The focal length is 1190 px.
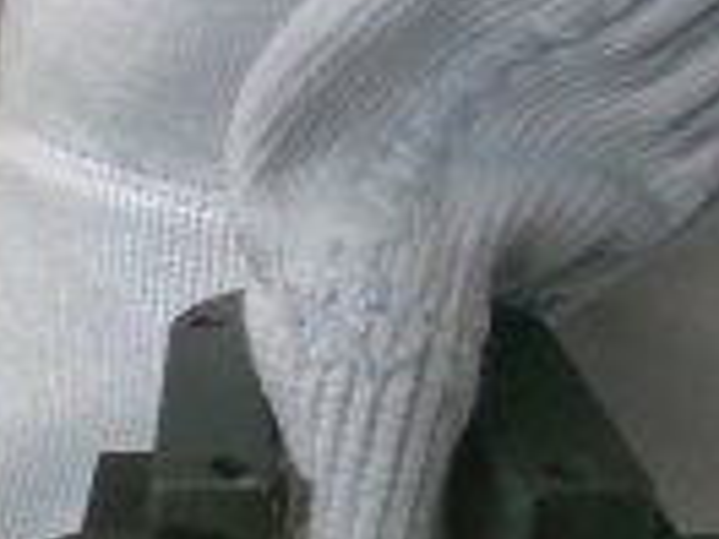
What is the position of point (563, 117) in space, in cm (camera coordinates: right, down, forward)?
(1.5, -1.1, 9.1)

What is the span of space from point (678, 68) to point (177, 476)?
0.154ft

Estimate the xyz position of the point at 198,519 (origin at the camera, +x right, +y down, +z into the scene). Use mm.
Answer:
(-11, 16, 76)

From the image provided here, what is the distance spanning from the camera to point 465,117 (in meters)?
0.088

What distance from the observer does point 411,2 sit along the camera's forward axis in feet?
0.279

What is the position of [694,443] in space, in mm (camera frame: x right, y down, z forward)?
(54, 29, 198)

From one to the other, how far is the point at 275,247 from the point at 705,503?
0.127 metres

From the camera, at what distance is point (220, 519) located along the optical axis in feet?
0.251

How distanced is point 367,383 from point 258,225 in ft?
0.051

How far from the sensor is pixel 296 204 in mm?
89

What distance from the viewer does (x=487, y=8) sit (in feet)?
0.283

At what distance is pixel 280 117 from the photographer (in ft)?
0.288

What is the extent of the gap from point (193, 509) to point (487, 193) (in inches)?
1.26

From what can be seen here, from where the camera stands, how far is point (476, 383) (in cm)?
8.7

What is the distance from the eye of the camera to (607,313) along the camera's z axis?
213mm

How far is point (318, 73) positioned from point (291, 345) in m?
0.020

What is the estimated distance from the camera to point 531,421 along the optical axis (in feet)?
0.275
